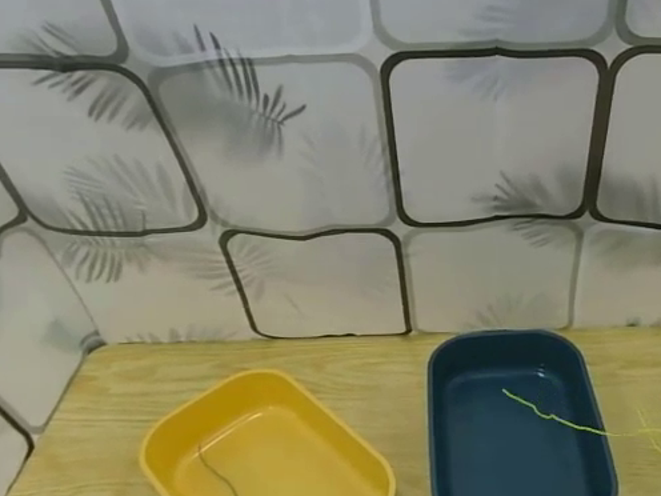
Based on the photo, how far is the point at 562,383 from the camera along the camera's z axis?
654 mm

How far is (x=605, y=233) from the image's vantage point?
0.628 metres

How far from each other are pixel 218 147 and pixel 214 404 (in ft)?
0.930

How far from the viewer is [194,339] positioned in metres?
0.830

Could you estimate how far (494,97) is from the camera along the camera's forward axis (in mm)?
562

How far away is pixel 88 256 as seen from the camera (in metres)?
0.742

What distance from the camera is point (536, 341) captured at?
66.5cm

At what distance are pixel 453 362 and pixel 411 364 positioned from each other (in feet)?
0.221

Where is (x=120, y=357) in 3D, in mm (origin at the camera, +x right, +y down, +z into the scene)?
(-249, 150, 836)

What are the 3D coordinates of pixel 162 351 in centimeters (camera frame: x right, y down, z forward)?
(-20.1, 14.2, 83.3)

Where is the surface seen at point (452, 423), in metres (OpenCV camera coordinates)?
(0.128, 0.205, 0.652)

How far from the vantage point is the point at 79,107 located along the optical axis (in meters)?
0.612

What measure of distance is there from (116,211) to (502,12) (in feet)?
1.390

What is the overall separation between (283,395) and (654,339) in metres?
0.439

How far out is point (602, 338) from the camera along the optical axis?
2.378ft

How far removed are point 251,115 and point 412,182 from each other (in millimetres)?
163

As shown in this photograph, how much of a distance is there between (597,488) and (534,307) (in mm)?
234

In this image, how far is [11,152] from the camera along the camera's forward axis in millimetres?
670
